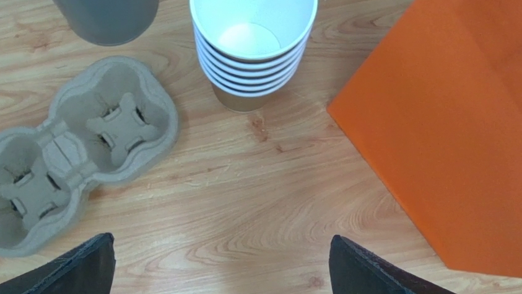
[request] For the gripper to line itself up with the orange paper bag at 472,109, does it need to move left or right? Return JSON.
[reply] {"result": "right"}
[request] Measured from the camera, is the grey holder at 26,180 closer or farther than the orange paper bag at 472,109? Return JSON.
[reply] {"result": "farther"}
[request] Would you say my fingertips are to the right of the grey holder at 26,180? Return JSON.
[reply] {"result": true}
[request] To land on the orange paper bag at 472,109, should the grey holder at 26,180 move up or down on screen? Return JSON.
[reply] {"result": "up"}
